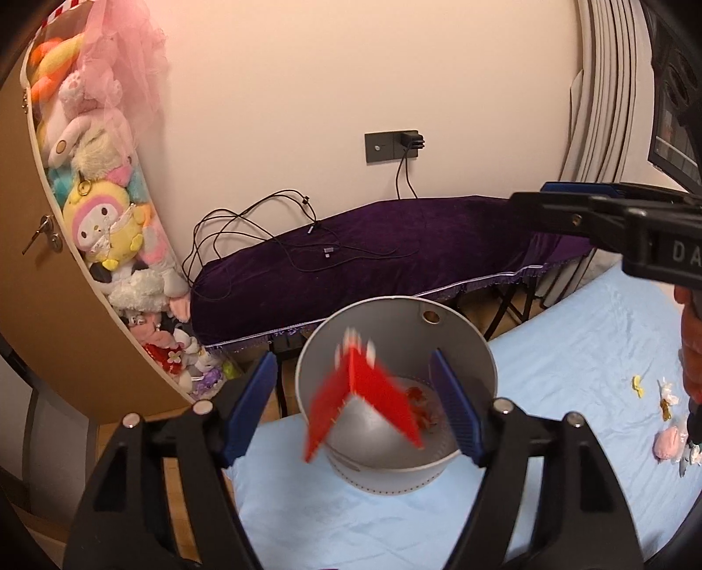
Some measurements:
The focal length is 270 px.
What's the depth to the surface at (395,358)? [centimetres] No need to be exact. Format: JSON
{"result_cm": 45}
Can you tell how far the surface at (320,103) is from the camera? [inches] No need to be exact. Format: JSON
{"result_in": 23}
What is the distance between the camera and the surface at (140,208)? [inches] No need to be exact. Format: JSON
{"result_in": 17}
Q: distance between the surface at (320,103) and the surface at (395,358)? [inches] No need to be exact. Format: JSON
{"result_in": 25}
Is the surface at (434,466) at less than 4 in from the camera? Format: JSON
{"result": false}
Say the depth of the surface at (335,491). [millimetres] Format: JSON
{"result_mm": 383}
